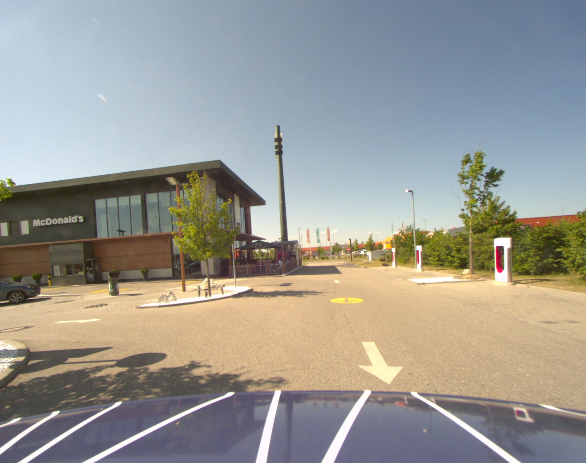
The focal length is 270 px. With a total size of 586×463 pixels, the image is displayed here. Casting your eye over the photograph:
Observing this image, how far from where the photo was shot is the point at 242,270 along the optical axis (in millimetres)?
21983

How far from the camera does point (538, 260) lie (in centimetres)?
1201

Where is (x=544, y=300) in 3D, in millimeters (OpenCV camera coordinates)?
(7297, 2038, 7999)

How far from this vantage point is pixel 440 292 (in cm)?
1057

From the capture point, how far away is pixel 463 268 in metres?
19.3

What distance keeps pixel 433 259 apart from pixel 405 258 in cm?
710

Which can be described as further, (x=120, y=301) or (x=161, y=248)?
(x=161, y=248)

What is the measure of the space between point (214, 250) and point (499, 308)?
9.39 m

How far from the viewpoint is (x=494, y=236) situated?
18.2 metres

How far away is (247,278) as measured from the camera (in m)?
21.1

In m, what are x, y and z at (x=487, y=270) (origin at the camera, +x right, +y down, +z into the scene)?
(11.97, 2.49, 17.04)

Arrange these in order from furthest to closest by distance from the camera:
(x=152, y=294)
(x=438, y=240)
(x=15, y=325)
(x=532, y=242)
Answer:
(x=438, y=240), (x=152, y=294), (x=532, y=242), (x=15, y=325)

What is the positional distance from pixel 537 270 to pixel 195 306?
14.4 m

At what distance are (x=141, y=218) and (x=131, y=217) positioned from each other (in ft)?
3.87

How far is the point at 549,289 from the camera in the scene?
31.5 ft

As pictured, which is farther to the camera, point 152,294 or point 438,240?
point 438,240

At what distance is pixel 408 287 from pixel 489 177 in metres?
6.54

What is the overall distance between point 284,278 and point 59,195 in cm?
2317

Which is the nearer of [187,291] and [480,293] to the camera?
[480,293]

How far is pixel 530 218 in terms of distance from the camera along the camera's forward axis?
82.6m

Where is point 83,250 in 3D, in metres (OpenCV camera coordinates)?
(-18.67, 1.66, 22.46)

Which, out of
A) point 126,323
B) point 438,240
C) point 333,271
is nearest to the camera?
point 126,323

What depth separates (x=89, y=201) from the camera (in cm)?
2387
